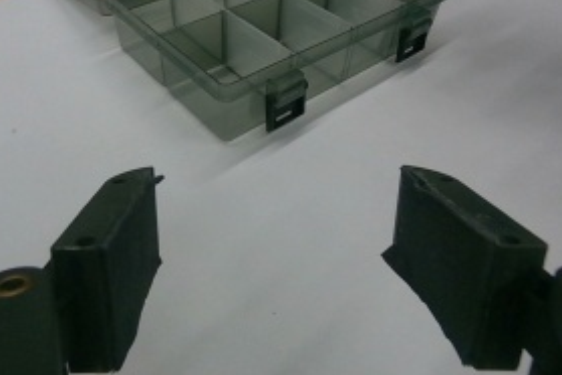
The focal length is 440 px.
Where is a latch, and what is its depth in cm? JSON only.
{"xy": [287, 87], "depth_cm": 23.5}
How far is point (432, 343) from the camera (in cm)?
17.5
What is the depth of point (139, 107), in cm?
26.8
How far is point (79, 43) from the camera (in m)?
0.31
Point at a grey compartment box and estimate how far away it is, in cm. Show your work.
Position in the image: (325, 21)
Edges: (125, 51), (441, 1)
Span in the image = √((441 - 125)² + (51 - 1)²) = 320 px
Physical span ≈ 21.7 cm
Depth = focal length × physical span / span in the image = 440 × 21.7 / 320 = 29.8 cm
